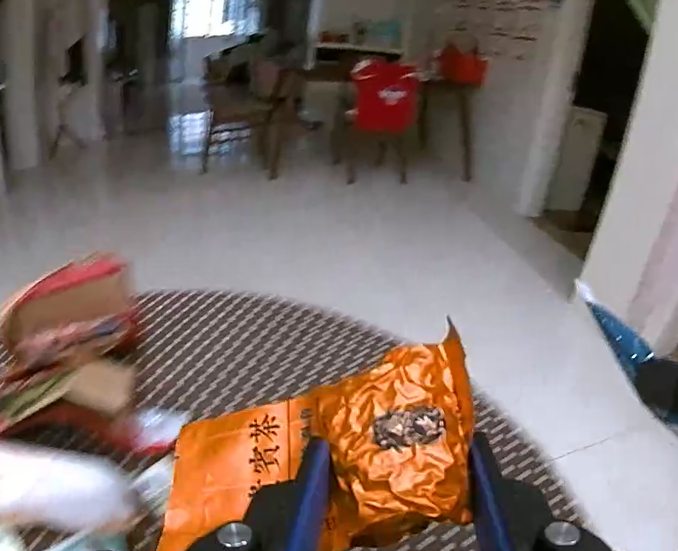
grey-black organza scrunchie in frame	0.
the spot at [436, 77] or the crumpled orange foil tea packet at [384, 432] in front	The crumpled orange foil tea packet at [384, 432].
